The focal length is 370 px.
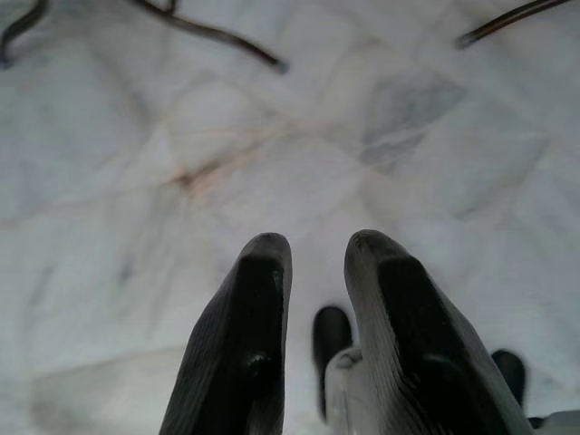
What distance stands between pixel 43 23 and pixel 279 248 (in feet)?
3.64

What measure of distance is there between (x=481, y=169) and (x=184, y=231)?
62.8 centimetres

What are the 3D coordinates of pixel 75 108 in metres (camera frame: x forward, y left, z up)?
(0.840, 0.496, 0.252)

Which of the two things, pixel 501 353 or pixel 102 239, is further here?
pixel 102 239

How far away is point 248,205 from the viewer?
733mm

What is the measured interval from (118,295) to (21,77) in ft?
1.94

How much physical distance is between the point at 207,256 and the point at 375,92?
19.54 inches

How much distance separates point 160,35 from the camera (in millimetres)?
859

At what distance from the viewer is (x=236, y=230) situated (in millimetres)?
718

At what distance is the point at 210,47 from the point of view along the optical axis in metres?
0.84

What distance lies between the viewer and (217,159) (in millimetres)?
776

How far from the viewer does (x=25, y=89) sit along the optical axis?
0.86m

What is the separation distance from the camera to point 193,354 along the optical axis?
63 mm

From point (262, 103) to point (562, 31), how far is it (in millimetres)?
689

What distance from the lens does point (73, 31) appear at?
87.8 cm

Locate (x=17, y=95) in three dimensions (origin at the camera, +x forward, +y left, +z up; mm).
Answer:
(858, 641, 287)

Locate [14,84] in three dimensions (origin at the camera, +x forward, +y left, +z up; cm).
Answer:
(86.4, 65.2, 31.5)

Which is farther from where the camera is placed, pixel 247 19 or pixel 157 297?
pixel 247 19

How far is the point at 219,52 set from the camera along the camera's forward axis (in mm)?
841

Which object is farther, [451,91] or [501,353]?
[451,91]

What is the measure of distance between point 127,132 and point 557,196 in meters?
0.93
